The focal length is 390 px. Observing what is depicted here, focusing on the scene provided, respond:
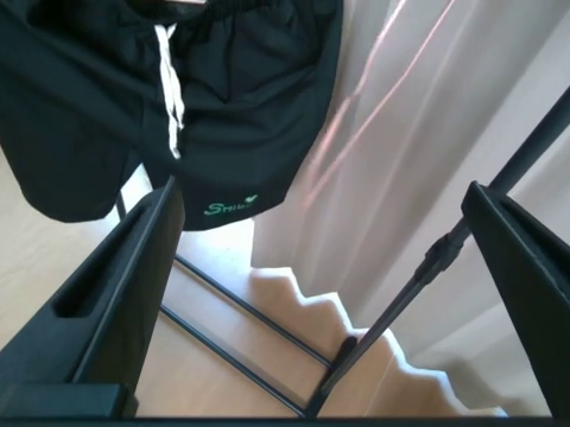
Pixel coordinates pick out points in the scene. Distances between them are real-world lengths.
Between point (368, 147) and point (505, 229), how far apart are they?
0.676 m

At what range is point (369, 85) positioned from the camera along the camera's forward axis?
2.201 feet

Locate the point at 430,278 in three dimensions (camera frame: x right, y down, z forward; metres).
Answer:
(0.201, 0.089, 0.516)

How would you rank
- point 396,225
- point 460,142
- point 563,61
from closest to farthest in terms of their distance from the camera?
point 563,61, point 460,142, point 396,225

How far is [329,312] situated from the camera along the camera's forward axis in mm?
1262

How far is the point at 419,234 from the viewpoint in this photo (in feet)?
2.800

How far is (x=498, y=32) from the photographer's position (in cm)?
49.9

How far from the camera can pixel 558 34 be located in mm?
458

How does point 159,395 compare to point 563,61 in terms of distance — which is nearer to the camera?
point 563,61

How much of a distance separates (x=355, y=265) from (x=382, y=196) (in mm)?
324

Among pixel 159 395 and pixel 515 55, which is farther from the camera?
pixel 159 395

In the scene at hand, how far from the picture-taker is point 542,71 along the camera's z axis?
0.496m

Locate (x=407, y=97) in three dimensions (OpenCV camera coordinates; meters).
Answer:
(0.212, -0.200, 0.646)

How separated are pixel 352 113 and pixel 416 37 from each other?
19.7 centimetres

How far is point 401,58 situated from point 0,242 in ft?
4.261

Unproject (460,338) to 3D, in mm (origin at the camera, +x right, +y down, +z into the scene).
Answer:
(457, 327, 968)

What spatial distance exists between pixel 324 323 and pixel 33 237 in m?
0.986

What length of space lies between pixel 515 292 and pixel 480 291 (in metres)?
0.821

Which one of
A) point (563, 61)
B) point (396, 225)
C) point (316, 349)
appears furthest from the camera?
point (316, 349)

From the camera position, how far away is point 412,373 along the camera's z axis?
1148 mm

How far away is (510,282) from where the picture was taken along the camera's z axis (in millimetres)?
122

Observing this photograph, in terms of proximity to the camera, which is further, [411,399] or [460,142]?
[411,399]

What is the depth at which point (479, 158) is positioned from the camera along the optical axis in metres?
0.641
